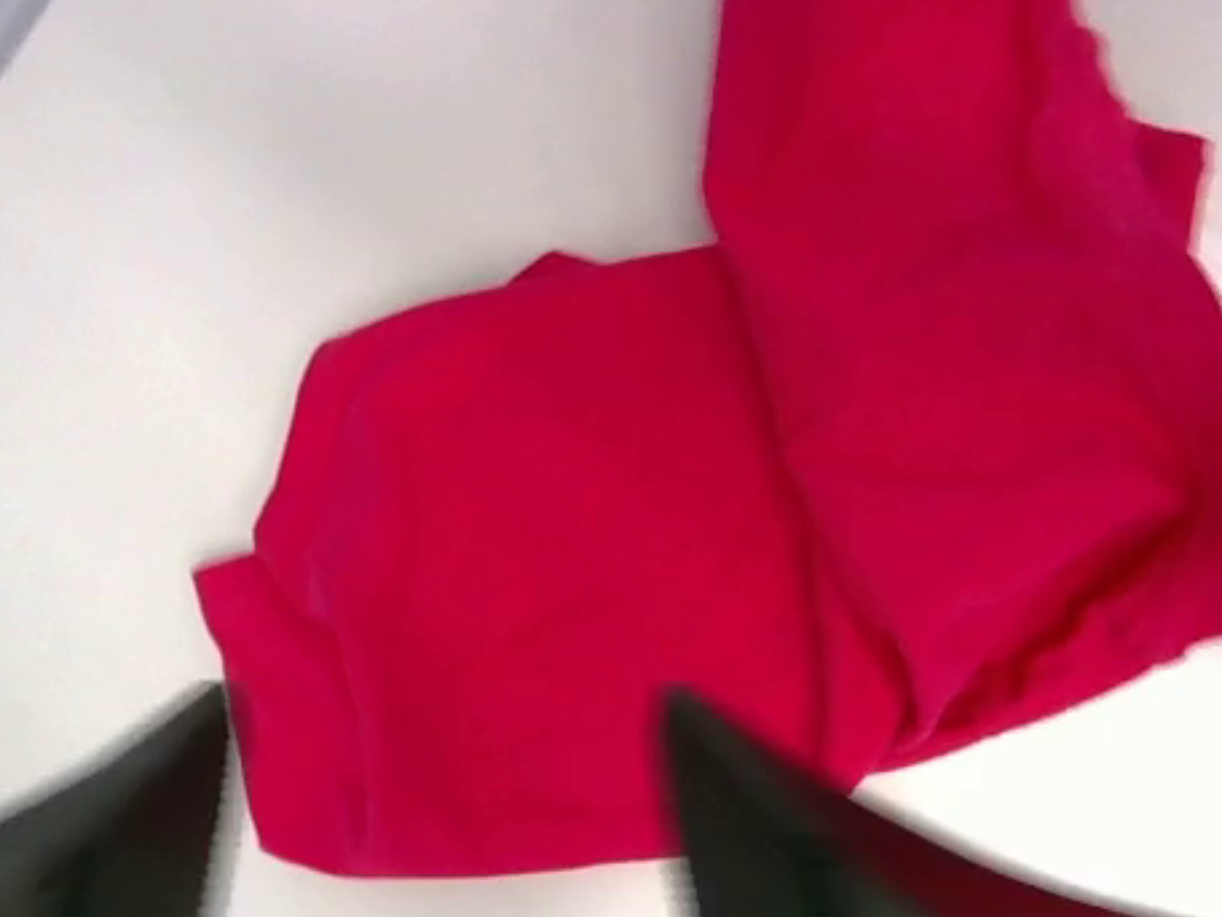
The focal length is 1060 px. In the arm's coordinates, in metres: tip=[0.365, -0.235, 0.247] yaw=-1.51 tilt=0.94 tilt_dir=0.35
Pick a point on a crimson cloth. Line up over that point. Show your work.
Crimson cloth: pixel (885, 467)
Spot straight below the gripper: (679, 640)
Offset right in the image ≈ 0.063 m
Offset up in the image ≈ 0.053 m
Image right, in the arm's axes = (cos(yaw), sin(yaw)) = (cos(-1.51), sin(-1.51)) = (0.061, -0.998)
Image up, in the arm's axes = (-sin(yaw), cos(yaw)) = (0.998, 0.061)
Move = offset right × image right + offset up × image up = 0.063 × (0.061, -0.998) + 0.053 × (0.998, 0.061) = (0.057, -0.060) m
New position = tip + move = (0.365, -0.235) + (0.057, -0.060) = (0.422, -0.295) m
Length of the move = √(0.057² + (-0.060)²) = 0.083 m
Lined up already (within 0.02 m)? 0.083 ≥ 0.02, so no
